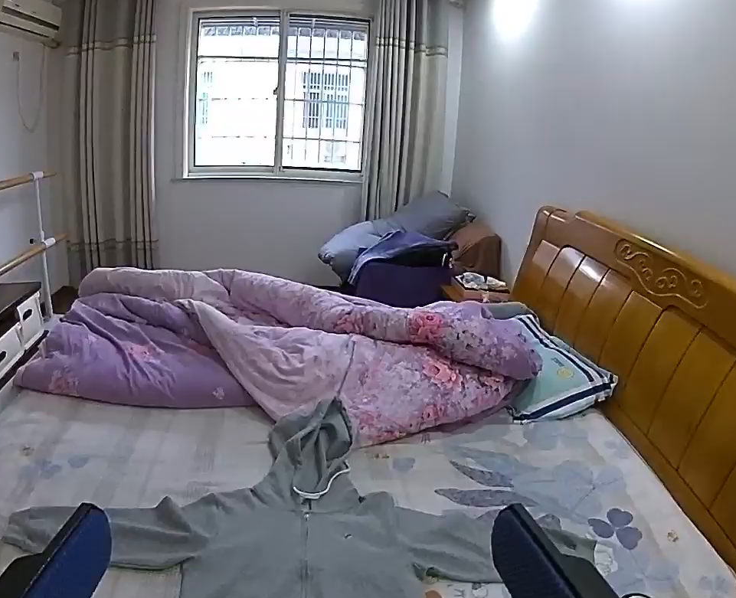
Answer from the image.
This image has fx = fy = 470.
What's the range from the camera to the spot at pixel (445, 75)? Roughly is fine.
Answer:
~3.5m
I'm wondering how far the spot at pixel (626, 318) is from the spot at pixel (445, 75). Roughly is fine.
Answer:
~2.7m
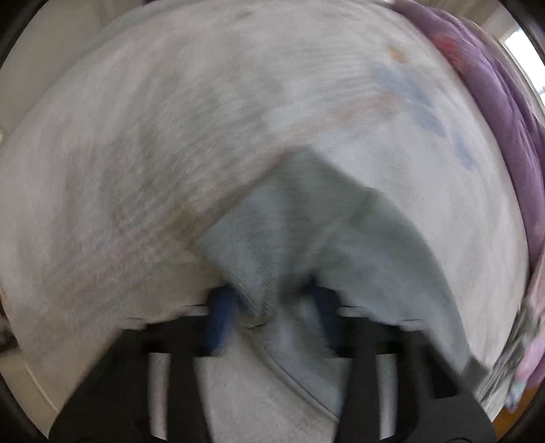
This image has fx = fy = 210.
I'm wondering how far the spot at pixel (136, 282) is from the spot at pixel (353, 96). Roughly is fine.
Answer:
~0.2m
